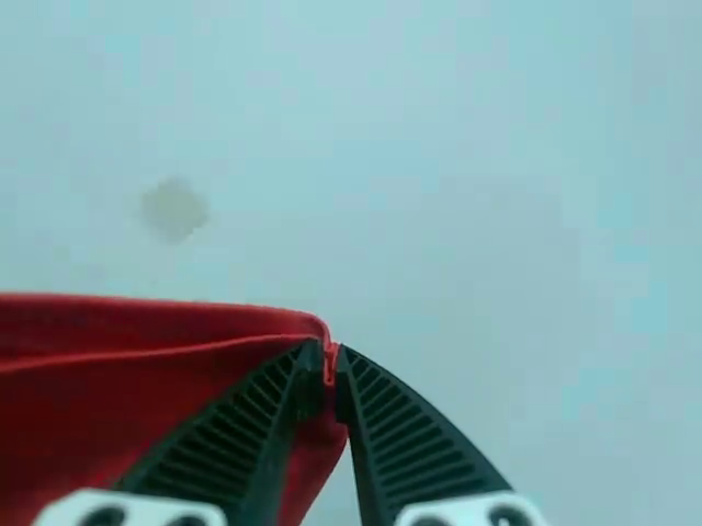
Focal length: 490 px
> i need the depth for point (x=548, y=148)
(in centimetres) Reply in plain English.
Looking through the camera, point (x=548, y=148) is about 39.8 cm away.
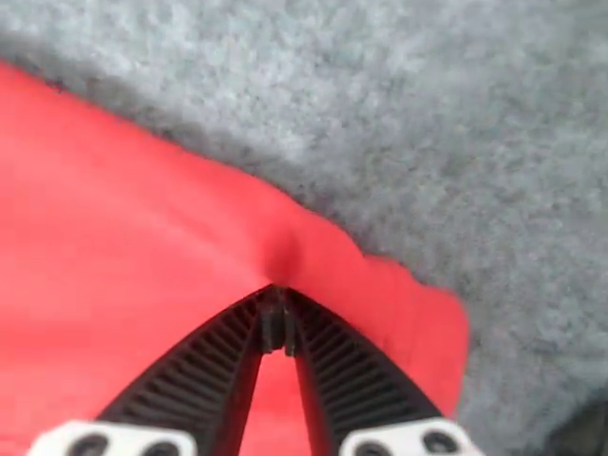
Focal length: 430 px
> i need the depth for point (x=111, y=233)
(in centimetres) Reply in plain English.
Looking through the camera, point (x=111, y=233) is about 12.1 cm away.
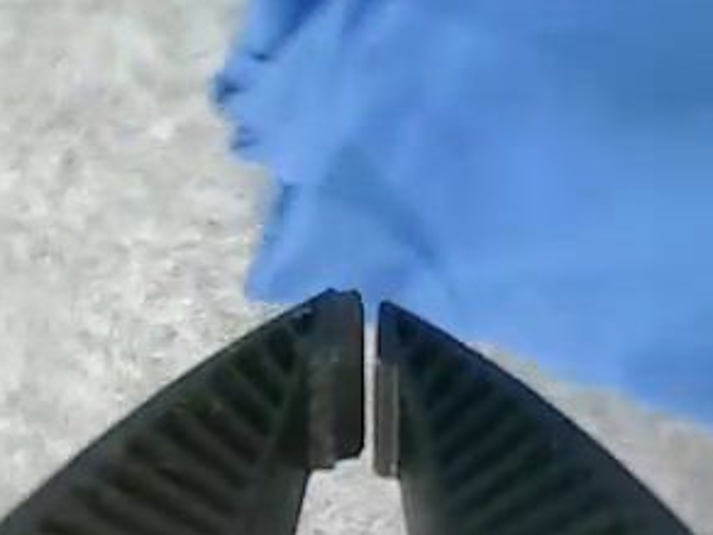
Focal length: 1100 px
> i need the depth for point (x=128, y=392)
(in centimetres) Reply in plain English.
Looking through the camera, point (x=128, y=392) is about 22.9 cm away.
